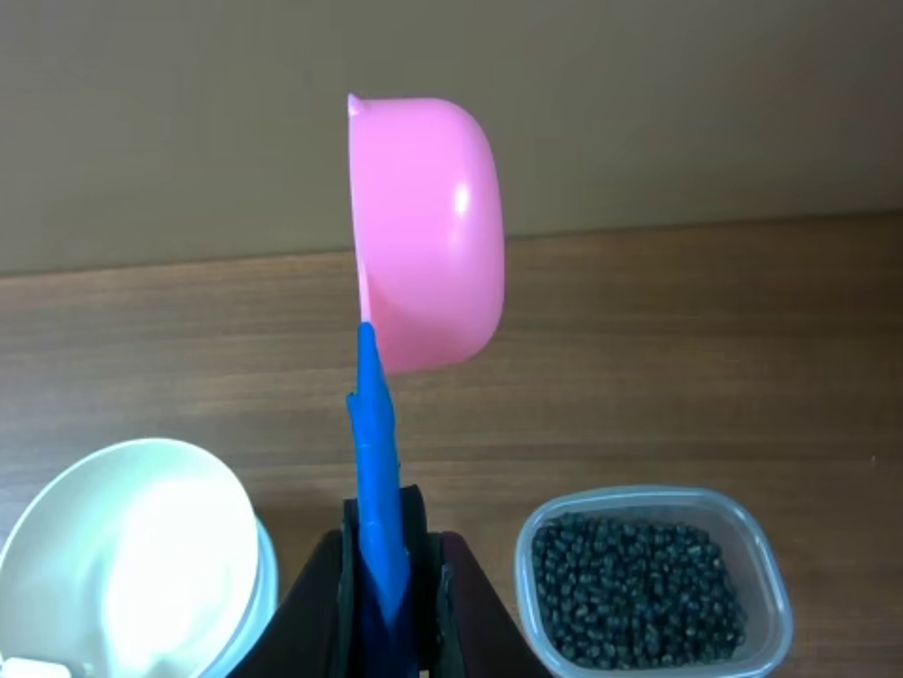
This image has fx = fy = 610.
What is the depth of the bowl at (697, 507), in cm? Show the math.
Physical size ≈ 16.3 cm
Opposite edges: (516, 581), (781, 581)
Size in the image = 781 - 516 = 265 px
Depth = focal length × physical size / size in the image = 610 × 16.3 / 265 = 37.5 cm
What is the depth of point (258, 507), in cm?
49.9
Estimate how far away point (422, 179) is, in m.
0.118
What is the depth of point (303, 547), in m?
0.478
